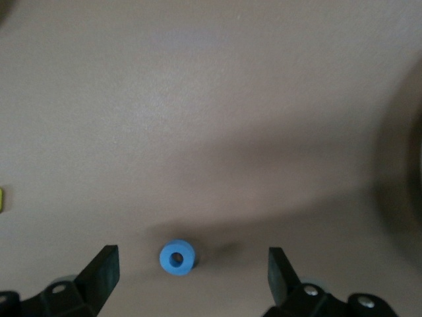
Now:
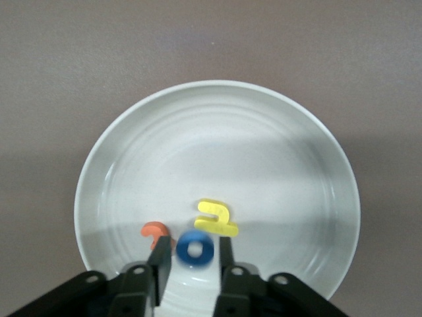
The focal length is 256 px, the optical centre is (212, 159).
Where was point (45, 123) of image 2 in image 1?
[324, 94]
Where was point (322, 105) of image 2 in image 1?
out of view
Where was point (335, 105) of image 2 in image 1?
out of view
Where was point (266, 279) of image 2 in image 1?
on the gripper
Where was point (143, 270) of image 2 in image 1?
on the gripper
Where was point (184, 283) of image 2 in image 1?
out of view
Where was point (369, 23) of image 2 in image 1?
out of view
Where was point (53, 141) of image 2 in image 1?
[336, 113]
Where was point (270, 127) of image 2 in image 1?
out of view
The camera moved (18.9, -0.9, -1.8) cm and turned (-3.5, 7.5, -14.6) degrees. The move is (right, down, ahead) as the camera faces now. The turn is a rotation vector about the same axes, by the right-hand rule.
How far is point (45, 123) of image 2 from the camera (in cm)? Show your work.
Same point in image 1: (324, 94)
Lens distortion: small
Corrected for the turn = (324, 94) rotated by (3.5, -7.5, 14.6) degrees = (302, 106)
Shift in x = 302 − 45 = 257 px
Pixels from centre = 302 − 212 = 90 px
Depth = (focal length × move right − pixels from centre × move ahead) ÷ shift = (256 × 18.9 − 90 × (-1.8)) ÷ 257 = (4838.4 − (-162)) ÷ 257 = 5000.4 ÷ 257 = 19.5 cm
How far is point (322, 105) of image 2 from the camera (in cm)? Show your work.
Same point in image 1: out of view, so can't triangulate
Depth ≈ 18.7 cm
